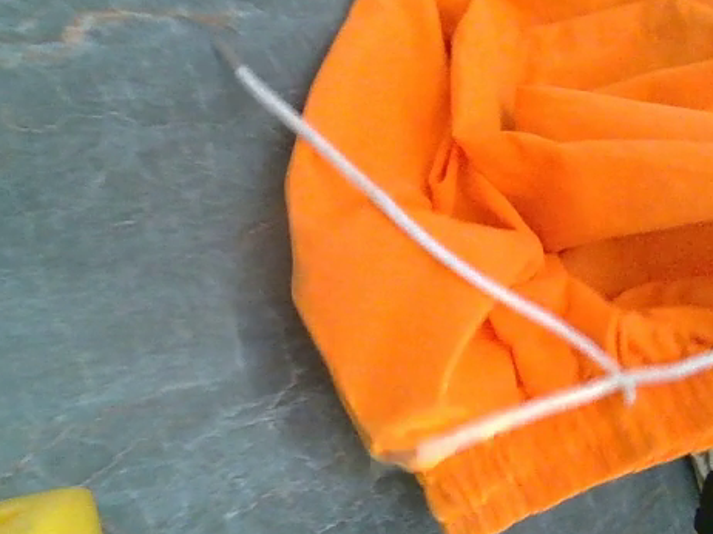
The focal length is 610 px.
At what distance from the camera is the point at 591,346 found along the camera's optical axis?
246mm

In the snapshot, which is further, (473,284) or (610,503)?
(610,503)

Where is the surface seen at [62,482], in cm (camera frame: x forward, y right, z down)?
(20.2, -9.7, 7.1)

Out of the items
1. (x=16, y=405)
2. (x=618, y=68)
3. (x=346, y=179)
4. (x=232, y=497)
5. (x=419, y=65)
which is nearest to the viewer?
(x=16, y=405)

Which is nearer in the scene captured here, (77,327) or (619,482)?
(77,327)

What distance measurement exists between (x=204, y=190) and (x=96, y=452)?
112mm

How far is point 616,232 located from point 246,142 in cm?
17.7

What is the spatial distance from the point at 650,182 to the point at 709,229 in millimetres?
37

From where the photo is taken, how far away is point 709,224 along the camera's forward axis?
0.879 ft

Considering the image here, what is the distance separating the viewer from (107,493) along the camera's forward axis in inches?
8.21

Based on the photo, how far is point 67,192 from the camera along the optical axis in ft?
0.755

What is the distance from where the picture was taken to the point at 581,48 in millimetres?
358

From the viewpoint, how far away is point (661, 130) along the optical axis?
28.2 centimetres

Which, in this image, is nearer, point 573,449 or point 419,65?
point 573,449

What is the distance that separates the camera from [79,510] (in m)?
0.092

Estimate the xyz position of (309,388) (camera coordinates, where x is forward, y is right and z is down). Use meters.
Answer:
(0.262, -0.020, 0.052)

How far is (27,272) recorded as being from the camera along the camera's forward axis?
215 millimetres

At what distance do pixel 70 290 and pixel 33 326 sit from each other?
0.057ft

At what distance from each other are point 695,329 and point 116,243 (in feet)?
0.788

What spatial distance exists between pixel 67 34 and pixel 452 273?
0.181m

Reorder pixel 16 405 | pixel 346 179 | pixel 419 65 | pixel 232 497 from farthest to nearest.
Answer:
pixel 419 65 > pixel 346 179 > pixel 232 497 > pixel 16 405

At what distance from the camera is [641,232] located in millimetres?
277

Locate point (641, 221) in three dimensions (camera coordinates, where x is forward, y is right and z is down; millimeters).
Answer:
(271, 130, -21)
